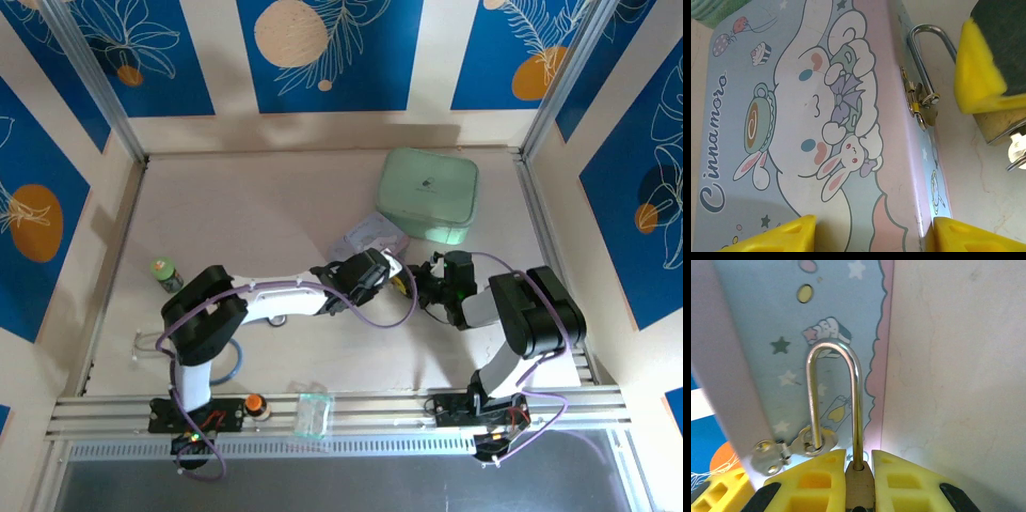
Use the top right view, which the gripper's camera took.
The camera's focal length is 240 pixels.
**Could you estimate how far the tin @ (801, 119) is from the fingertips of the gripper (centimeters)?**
approx. 5.8cm

